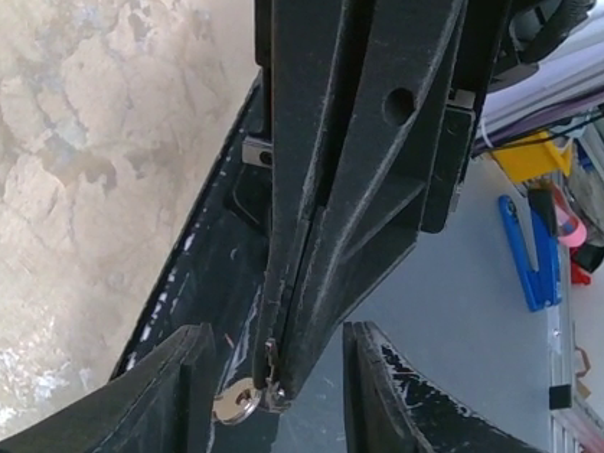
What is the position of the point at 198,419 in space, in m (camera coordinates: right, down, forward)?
(-0.020, 0.038, 0.121)

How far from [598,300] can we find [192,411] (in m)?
3.153

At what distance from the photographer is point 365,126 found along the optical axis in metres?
0.162

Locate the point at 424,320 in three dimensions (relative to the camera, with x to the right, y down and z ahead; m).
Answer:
(0.114, 0.088, 0.575)

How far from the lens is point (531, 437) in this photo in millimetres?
667

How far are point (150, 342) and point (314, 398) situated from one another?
134mm

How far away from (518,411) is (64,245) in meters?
0.523

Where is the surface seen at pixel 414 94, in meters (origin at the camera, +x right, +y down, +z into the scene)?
(0.029, -0.034, 0.159)

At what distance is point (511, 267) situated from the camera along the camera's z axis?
0.776 meters

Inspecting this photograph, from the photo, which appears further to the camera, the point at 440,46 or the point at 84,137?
the point at 84,137

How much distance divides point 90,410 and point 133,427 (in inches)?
0.43

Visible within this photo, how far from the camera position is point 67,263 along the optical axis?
0.333 metres

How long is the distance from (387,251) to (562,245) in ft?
2.458

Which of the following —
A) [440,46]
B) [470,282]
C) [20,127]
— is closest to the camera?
[440,46]

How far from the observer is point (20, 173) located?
32.9 cm

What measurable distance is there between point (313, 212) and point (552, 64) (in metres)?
0.585

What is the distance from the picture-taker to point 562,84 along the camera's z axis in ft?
2.257

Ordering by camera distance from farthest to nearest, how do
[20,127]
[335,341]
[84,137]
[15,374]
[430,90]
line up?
[335,341] → [84,137] → [20,127] → [15,374] → [430,90]

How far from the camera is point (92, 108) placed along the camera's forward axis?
37.8 centimetres

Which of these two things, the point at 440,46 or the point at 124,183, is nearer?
the point at 440,46

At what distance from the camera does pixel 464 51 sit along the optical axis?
18.9cm

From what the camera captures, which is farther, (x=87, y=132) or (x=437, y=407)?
(x=87, y=132)

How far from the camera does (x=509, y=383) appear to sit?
26.28 inches
